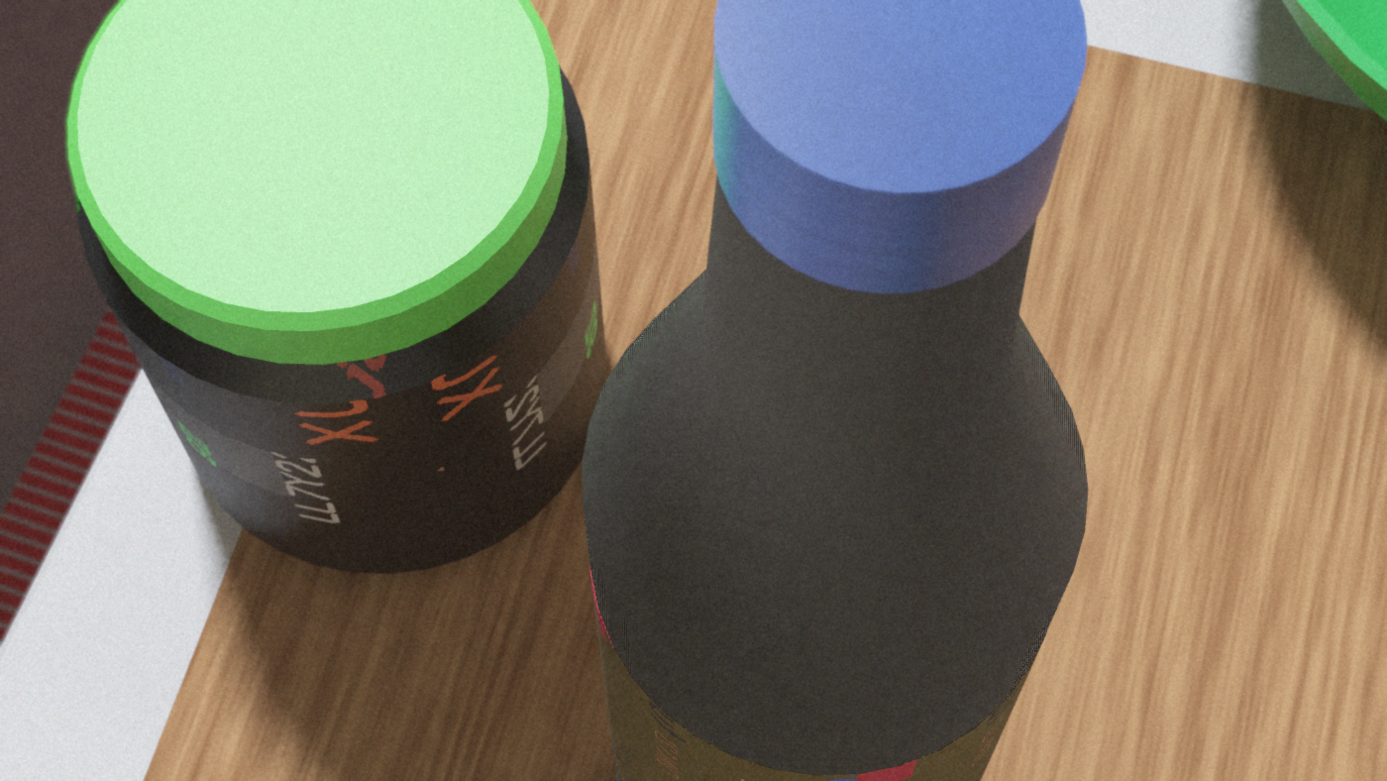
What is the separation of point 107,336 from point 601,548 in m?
0.894

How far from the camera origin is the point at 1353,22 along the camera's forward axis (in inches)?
17.23

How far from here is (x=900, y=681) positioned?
9.68 inches

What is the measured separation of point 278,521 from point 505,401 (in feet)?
0.180

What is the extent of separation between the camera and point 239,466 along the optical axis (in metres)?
0.363

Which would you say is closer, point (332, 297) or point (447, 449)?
point (332, 297)

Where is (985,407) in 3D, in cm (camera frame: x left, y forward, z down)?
(-2.9, 22.1, 0.2)

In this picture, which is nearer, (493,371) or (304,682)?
(493,371)

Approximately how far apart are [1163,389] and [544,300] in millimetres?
138

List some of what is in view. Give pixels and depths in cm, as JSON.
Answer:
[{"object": "bottle", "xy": [845, 408], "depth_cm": 20.8}]

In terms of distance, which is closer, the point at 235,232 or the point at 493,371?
the point at 235,232

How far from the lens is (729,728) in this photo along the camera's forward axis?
0.262 meters

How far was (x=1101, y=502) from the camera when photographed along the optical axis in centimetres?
41.0

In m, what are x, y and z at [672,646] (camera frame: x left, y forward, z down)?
(0.002, 0.251, 0.029)

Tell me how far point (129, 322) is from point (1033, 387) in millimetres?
158

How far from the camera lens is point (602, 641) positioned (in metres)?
0.290

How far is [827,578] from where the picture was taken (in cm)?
23.2

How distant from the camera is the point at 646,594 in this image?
25.0cm
